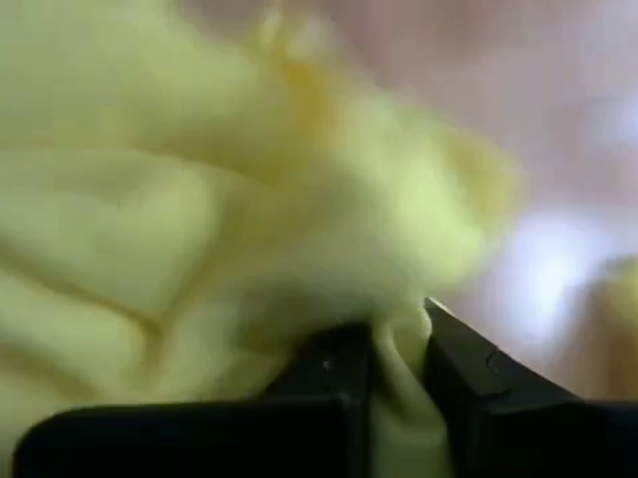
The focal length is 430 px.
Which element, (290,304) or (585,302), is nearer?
(290,304)

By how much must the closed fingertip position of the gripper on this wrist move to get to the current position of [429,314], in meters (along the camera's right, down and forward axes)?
(0.003, -0.003, -0.017)

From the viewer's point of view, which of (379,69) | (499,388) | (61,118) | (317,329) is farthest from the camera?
(379,69)

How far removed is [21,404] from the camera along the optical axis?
9.6 cm

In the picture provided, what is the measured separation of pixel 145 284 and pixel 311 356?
52 millimetres

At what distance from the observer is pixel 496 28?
183mm

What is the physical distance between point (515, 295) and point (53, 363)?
0.152m

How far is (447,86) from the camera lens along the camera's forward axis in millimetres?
167

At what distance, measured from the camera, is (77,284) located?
103 millimetres

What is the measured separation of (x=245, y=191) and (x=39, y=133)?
0.052 metres

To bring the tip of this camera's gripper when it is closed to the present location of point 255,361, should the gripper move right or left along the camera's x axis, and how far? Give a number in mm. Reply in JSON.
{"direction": "left", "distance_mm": 34}

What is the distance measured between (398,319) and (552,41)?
0.599 ft

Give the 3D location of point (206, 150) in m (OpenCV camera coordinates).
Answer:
(-0.031, -0.025, 0.124)

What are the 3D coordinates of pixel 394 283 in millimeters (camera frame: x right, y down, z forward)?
(16, 9, 90)

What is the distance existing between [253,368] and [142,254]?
0.130ft

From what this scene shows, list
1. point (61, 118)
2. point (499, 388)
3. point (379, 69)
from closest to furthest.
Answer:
point (499, 388) < point (61, 118) < point (379, 69)

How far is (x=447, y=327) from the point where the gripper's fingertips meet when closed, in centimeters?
2.4

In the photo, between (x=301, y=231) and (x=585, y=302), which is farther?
(x=585, y=302)

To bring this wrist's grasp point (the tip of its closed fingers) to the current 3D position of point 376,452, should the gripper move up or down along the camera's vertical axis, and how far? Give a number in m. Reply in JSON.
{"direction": "down", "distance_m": 0.019}

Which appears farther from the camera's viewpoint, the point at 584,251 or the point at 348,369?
the point at 584,251

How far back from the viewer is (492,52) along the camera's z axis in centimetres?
18.0

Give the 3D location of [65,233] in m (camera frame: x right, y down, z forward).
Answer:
(-0.057, -0.001, 0.103)

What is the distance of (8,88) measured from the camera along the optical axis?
0.111m

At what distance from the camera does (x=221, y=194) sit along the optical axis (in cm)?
11.7

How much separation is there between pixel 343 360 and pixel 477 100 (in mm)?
142

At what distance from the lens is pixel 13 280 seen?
10.1 cm

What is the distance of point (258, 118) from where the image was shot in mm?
126
